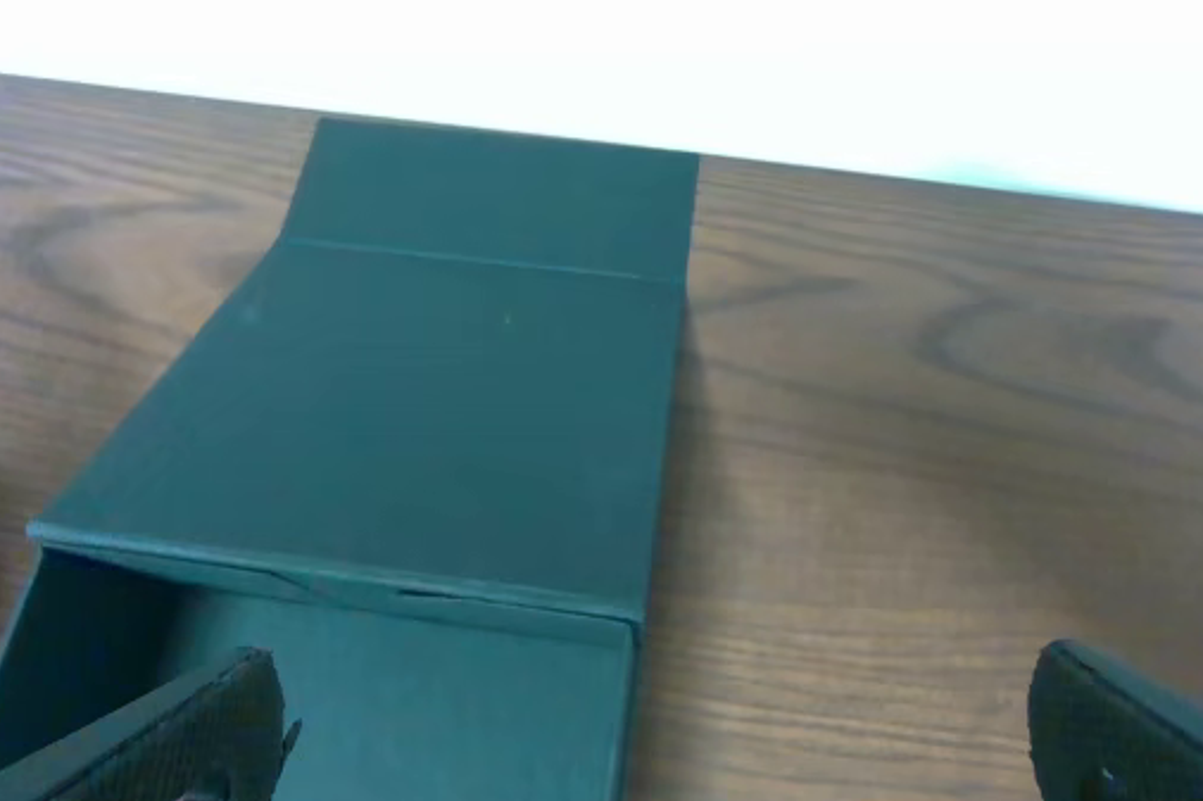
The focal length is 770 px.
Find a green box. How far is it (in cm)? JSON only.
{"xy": [362, 500], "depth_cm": 26.5}
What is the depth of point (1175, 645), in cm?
31.2
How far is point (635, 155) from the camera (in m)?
0.396
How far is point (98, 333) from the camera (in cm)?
36.1
